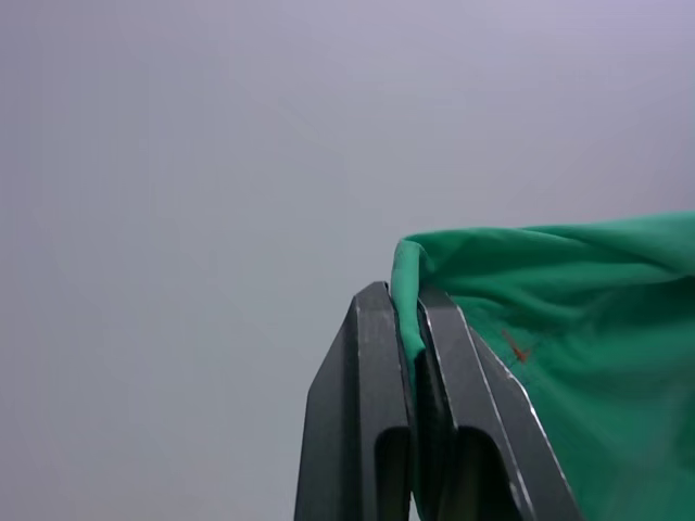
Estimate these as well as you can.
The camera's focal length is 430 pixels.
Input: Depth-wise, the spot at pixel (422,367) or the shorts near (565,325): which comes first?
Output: The spot at pixel (422,367).
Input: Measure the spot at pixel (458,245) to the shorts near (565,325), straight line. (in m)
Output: Approx. 0.036 metres.
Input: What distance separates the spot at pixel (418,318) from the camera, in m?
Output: Approx. 0.079 metres.
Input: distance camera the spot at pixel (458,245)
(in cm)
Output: Approx. 10.1 centimetres.
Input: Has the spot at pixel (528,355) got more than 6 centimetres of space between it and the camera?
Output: Yes.
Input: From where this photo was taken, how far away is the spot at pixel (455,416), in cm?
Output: Approx. 6.0 centimetres.
